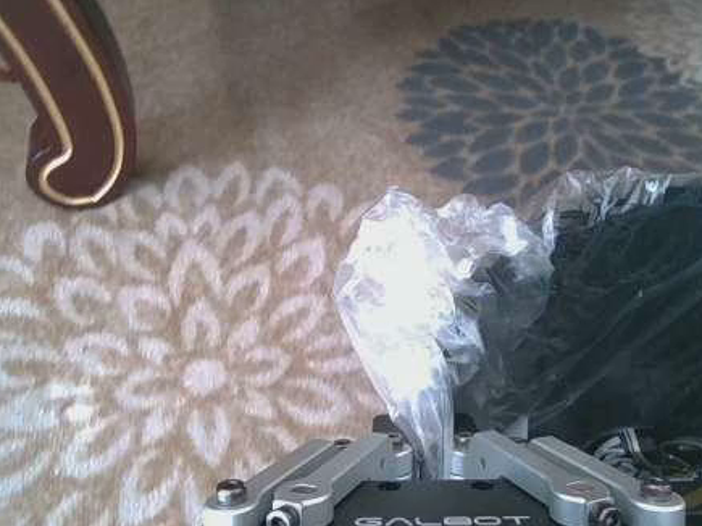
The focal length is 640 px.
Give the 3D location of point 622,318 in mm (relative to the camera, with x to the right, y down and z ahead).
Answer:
(100, 20, 228)

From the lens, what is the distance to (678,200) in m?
0.215

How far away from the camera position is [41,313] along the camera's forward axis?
503 mm

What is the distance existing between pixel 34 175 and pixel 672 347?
0.499 metres

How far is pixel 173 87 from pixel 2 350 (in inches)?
12.88

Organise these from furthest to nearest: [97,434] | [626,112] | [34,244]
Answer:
[626,112] > [34,244] > [97,434]

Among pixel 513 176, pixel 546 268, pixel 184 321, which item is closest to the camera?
pixel 546 268

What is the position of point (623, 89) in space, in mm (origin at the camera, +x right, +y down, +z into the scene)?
(316, -201, 724)

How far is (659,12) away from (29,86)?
0.768m

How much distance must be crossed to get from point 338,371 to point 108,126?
10.46 inches

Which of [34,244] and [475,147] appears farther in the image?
[475,147]

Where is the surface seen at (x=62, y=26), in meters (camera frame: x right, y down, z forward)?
(-0.196, -0.161, 0.448)

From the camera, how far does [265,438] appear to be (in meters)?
0.448

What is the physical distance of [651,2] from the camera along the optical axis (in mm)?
849

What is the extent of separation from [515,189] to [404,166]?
0.111 meters

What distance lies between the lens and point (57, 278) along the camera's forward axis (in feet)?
1.721

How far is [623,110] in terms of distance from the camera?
2.289ft

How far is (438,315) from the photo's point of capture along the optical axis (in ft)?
0.605

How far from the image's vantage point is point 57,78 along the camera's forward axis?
0.476 metres

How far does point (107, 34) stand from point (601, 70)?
545mm

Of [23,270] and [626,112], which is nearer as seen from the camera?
[23,270]

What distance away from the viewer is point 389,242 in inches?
7.85
